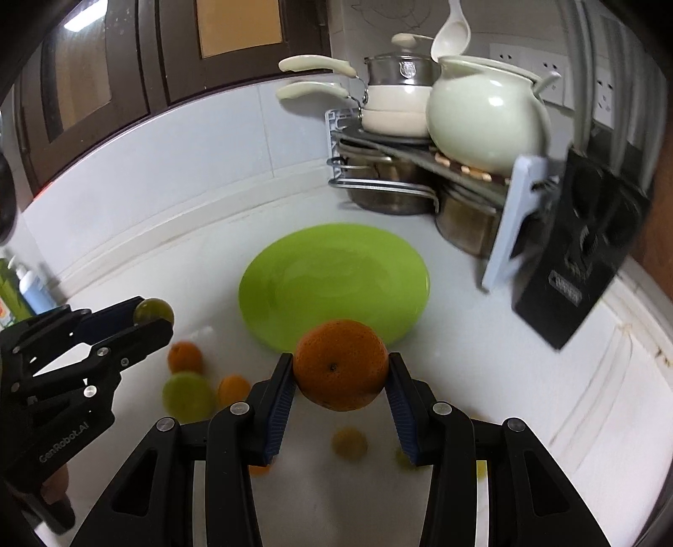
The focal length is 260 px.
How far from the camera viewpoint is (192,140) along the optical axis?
0.360m

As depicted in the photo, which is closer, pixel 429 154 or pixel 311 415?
pixel 311 415

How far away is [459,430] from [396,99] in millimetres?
399

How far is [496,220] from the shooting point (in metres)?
0.279

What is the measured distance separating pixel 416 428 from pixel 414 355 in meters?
0.177

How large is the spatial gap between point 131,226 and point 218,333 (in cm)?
35.5

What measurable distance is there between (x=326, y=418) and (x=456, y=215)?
29.4 cm

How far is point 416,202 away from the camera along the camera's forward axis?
0.397m

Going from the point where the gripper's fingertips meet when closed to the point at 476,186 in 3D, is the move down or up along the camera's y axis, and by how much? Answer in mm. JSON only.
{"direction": "up", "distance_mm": 142}

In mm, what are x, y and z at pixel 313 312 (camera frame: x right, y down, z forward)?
(-29, 25, 278)

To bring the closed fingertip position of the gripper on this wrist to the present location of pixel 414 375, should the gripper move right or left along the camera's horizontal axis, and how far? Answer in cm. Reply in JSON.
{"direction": "right", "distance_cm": 6.7}

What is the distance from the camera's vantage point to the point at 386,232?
0.349m

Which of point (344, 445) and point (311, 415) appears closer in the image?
point (344, 445)

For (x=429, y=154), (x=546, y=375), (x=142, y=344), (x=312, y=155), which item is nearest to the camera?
(x=142, y=344)

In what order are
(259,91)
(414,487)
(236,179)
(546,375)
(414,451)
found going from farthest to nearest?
(236,179), (259,91), (546,375), (414,487), (414,451)

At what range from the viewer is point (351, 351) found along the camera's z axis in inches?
3.96

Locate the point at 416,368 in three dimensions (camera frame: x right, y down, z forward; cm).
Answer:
(7.0, 7.4, 22.6)

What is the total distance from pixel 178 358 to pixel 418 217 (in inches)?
15.87

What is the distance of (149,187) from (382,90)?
17.52 inches

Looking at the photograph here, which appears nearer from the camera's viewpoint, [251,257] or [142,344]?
[142,344]

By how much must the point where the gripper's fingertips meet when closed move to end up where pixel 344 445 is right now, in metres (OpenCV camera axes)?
(0.002, 0.077, 0.035)

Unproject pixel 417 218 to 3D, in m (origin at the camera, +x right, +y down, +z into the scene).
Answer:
(0.130, -0.119, 0.414)

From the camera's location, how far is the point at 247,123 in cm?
39.0

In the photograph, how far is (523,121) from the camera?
161 mm

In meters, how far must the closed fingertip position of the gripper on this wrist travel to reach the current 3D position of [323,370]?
0.032

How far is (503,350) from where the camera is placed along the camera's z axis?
0.740 feet

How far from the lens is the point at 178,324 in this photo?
28.3cm
